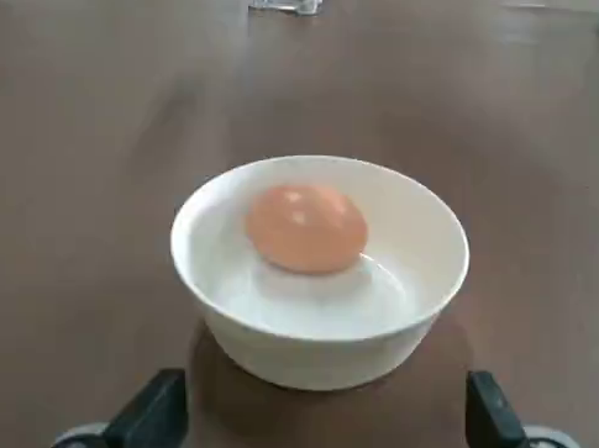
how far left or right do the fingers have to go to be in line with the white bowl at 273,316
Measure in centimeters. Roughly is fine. Roughly 3cm left for the white bowl at 273,316.
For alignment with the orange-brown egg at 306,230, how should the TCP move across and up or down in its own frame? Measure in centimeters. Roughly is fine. Move 1cm left and 4cm up.
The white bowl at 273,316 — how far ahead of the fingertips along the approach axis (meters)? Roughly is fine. Approximately 0.05m.
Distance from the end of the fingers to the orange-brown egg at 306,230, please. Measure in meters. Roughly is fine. It measures 0.07m.
